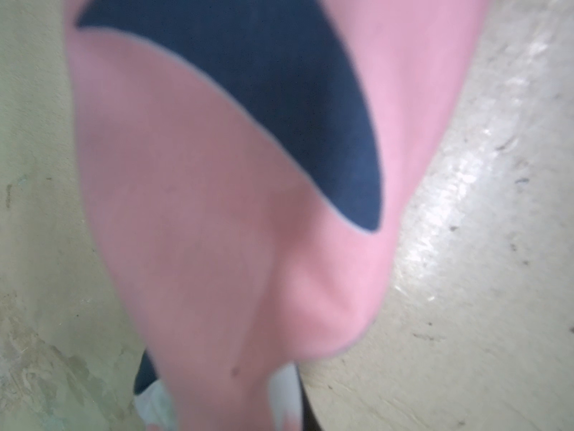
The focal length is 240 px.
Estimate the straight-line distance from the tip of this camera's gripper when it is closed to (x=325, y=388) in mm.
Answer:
53

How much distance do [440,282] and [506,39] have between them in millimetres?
79

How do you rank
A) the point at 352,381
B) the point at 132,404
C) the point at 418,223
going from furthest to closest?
the point at 132,404, the point at 352,381, the point at 418,223

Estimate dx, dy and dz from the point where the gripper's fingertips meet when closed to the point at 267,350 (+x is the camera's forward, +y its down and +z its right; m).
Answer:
(0.014, 0.008, -0.001)

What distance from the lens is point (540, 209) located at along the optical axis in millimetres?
90

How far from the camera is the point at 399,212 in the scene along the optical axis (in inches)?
3.94

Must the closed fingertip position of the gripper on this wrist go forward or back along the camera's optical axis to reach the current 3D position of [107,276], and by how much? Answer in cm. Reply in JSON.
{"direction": "forward", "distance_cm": 3.9}

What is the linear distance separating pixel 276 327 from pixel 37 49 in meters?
0.168

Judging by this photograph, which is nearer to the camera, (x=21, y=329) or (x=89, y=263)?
(x=89, y=263)

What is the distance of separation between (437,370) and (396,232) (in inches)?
2.43

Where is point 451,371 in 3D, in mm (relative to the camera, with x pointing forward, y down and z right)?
(112, 63, 70)

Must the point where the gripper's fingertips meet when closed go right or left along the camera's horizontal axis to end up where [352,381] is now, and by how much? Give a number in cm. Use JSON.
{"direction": "right", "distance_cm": 4.0}

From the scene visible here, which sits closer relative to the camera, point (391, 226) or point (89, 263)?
point (391, 226)

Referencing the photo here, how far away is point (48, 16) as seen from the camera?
10.0 cm

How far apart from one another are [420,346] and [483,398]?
3.3cm

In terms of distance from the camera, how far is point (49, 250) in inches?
5.51

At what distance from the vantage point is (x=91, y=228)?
0.419ft

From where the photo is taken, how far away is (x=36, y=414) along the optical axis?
19.5cm

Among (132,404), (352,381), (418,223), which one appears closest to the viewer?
(418,223)

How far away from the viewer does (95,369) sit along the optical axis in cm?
16.1

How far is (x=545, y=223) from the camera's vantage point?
0.091m

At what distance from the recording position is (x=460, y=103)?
8.5 centimetres

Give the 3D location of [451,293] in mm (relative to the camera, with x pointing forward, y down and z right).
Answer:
(103, 29, 65)

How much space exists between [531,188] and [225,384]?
136 mm

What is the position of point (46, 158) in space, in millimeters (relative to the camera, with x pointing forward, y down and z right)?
(121, -29, -132)

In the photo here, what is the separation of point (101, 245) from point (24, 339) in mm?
128

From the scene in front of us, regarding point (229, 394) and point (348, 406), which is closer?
point (229, 394)
